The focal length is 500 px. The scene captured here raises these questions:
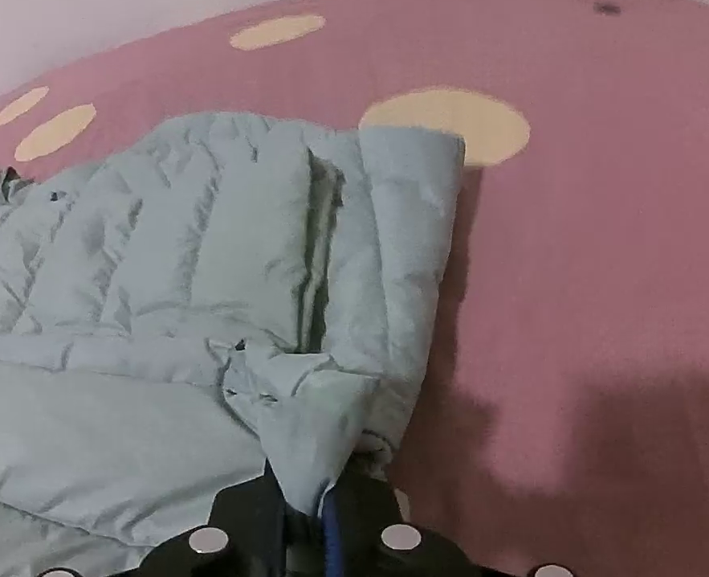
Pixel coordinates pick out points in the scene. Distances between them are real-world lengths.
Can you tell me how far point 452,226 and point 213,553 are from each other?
0.563 ft

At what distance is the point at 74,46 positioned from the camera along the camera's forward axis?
0.651 meters

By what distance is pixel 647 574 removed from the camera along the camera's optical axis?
115mm

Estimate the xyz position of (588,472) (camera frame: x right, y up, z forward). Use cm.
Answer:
(8.0, -5.9, 14.4)

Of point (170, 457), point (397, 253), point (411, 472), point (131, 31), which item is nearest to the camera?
point (170, 457)

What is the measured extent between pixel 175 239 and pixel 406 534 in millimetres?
173

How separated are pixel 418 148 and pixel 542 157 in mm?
86

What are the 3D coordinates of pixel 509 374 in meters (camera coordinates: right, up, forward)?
(0.058, -0.031, 0.175)

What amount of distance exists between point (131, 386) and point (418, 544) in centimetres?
11.4

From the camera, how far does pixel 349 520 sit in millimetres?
84

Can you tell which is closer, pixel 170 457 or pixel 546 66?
pixel 170 457

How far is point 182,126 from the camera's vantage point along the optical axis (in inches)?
12.00

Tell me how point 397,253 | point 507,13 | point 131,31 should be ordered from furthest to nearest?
point 131,31 > point 507,13 > point 397,253

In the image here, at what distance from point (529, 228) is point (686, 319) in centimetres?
8.7

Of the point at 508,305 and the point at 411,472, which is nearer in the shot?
the point at 411,472

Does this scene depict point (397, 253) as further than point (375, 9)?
No

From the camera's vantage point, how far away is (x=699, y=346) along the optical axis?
0.167 meters

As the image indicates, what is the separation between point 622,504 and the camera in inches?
5.26

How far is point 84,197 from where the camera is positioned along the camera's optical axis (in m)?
0.261

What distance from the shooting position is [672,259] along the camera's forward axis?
0.201 meters

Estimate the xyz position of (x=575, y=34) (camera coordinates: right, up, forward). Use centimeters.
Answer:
(21.9, 24.8, 40.0)

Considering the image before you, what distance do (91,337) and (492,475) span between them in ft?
0.522

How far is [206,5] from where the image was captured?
61.8cm
